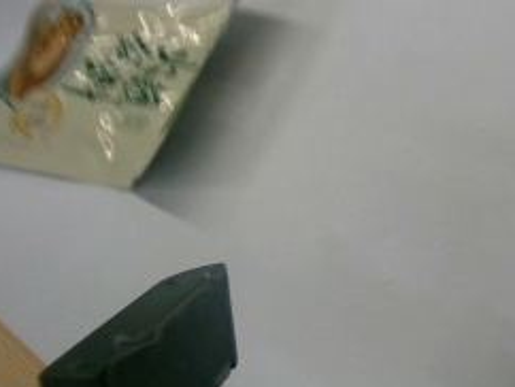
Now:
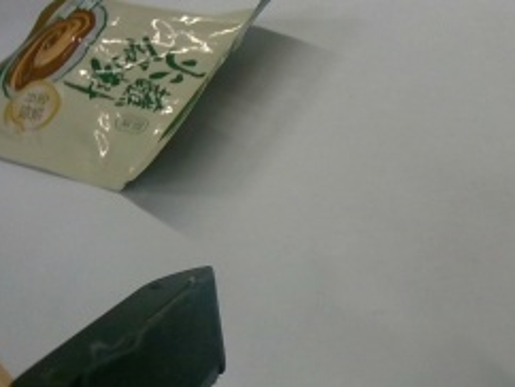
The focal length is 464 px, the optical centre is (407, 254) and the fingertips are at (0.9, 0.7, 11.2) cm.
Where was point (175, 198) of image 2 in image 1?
[182, 190]
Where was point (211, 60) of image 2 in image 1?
[201, 48]
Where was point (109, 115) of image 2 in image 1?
[110, 115]
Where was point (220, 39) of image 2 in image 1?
[207, 24]
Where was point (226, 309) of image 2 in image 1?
[238, 304]
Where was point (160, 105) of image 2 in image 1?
[157, 99]
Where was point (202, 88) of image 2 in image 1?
[195, 78]
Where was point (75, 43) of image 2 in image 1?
[66, 44]
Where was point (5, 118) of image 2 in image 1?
[12, 128]
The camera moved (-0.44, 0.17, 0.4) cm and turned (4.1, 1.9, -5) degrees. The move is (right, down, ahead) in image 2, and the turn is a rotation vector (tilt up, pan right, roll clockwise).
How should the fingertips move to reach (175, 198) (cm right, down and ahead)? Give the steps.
Same point in image 1: (182, 190)
Lens distortion: small
With the camera's turn undone = (182, 190) rotated by (-4.1, -1.9, 5) degrees = (170, 203)
Shift in x = 170 - 175 = -5 px, too small to triangulate
Depth by eye ≈ 19.9 cm
Right of the camera = (x - centre x) · depth / focal length = (175 - 407) · 19.9 / 464 = -9.9 cm
Down from the camera = (y - centre y) · depth / focal length = (198 - 254) · 19.9 / 464 = -2.4 cm
From the fingertips = (right, down, depth) - fingertips = (-9.9, -2.4, 19.9) - (0.9, 0.7, 11.2) = (-10.8, -3.1, 8.7) cm
Is that point where the fingertips would close? no
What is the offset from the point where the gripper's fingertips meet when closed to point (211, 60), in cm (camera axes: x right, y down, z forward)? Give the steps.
Same point in image 1: (201, 48)
Lens distortion: small
With the camera's turn undone = (201, 48) rotated by (-4.1, -1.9, 5) degrees = (206, 67)
Shift in y = 67 - 60 = 7 px, too small to triangulate
Depth by eye ≈ 23.9 cm
Right of the camera = (x - centre x) · depth / focal length = (211 - 407) · 23.9 / 464 = -10.1 cm
Down from the camera = (y - centre y) · depth / focal length = (60 - 254) · 23.9 / 464 = -10.0 cm
From the fingertips = (right, down, depth) - fingertips = (-10.1, -10.0, 23.9) - (0.9, 0.7, 11.2) = (-11.0, -10.7, 12.7) cm
Is that point where the fingertips would close? no
